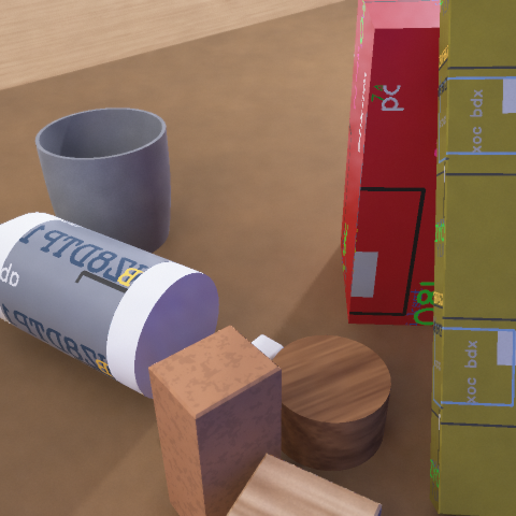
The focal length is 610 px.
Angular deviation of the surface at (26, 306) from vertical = 15 deg
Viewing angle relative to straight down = 55 deg
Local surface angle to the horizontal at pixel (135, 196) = 88 deg
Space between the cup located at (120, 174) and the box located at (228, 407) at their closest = 148 mm
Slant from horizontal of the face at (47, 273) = 38 deg
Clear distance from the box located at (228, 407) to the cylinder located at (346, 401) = 16 mm
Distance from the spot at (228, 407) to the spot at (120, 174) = 179 mm
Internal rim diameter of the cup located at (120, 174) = 69 mm
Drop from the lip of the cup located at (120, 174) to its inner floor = 66 mm
